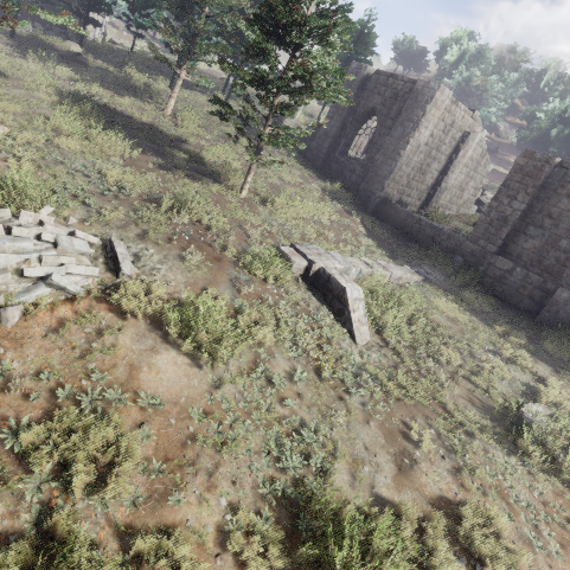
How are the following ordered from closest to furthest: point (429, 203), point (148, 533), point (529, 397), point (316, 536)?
1. point (148, 533)
2. point (316, 536)
3. point (529, 397)
4. point (429, 203)

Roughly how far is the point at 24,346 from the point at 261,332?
13.8ft

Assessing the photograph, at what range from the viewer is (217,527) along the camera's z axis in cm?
507

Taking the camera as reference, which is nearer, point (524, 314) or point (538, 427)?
point (538, 427)

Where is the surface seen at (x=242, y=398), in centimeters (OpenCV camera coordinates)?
(-78, 194, 678)

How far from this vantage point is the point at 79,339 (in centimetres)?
611

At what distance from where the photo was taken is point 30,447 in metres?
4.59

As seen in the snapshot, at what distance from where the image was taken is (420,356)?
1065 centimetres

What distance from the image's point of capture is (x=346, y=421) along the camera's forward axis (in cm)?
782

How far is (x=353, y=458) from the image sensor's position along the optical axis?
7.17 meters

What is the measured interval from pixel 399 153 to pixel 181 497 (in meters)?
18.6

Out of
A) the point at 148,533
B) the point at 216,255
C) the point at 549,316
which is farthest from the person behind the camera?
the point at 549,316

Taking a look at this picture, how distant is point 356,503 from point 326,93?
10648mm

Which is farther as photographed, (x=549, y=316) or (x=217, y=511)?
(x=549, y=316)

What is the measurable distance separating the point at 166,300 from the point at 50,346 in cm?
231

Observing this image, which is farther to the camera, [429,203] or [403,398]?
[429,203]

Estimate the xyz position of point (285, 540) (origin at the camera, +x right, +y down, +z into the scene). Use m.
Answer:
(-0.04, 3.43, 5.50)

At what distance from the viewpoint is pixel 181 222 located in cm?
1029

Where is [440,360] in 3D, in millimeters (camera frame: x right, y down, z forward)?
(4135, 1975, 10926)

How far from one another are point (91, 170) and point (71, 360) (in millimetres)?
7229

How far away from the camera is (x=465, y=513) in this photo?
695 cm

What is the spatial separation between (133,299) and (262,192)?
8970mm

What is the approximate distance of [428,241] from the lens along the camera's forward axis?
18.8 metres
